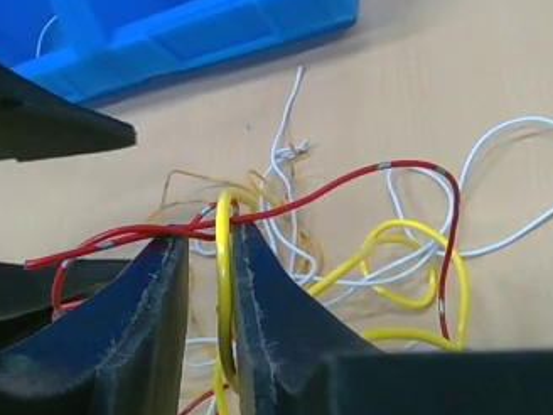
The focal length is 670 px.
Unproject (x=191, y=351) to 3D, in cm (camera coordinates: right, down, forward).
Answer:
(-4.0, 6.7, 31.6)

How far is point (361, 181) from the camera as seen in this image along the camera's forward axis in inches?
12.08

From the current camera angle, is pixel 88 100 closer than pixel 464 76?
No

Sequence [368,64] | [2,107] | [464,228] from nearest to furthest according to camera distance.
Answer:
1. [2,107]
2. [464,228]
3. [368,64]

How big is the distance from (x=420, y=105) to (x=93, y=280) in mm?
165

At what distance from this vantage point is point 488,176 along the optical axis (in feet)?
0.90

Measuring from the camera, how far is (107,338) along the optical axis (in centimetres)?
8.4

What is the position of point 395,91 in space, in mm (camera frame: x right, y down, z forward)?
(56, -55, 319)

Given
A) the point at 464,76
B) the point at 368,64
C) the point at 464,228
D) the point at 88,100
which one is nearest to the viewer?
the point at 464,228

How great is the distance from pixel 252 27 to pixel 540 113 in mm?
147

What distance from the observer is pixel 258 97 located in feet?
1.20

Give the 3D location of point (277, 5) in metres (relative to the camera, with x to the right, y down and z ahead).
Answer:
(0.000, -0.098, 0.320)

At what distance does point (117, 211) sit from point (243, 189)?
0.295 ft

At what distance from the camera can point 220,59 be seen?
0.37 metres

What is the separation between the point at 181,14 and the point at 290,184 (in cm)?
10.8

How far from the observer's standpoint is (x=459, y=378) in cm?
3.5

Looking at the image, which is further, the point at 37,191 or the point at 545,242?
the point at 37,191

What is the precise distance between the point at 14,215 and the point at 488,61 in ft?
1.04

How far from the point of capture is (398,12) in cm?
33.9

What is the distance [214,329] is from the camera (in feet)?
1.03

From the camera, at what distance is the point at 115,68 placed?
1.264 ft

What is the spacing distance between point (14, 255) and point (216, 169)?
6.27 inches

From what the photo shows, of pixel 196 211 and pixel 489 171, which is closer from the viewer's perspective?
pixel 489 171
